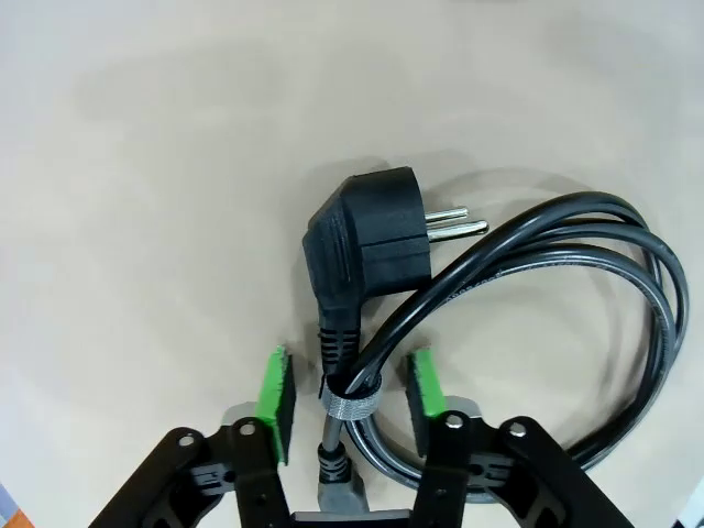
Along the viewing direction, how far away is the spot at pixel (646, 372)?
14.9 centimeters
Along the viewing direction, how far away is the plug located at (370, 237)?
10.6 centimeters
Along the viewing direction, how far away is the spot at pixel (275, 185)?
13.1 centimeters
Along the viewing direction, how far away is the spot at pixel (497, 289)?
14.3 centimeters
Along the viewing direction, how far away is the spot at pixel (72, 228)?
13.6 centimeters
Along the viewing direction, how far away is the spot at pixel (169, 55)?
11.6 centimeters
